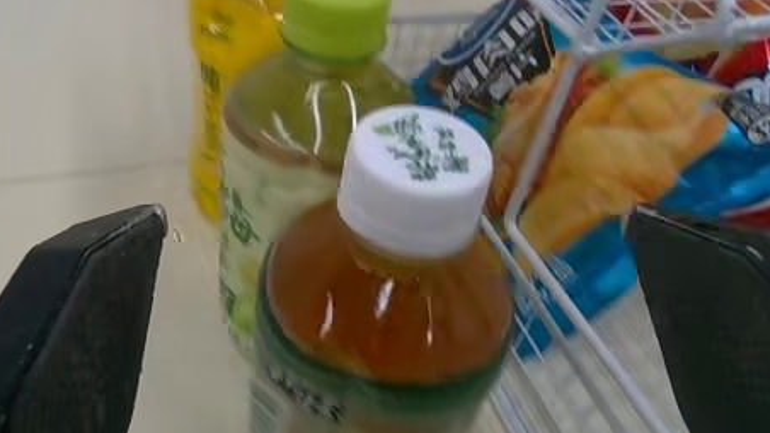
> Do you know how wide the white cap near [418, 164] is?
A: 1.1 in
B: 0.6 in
A: 1.1 in
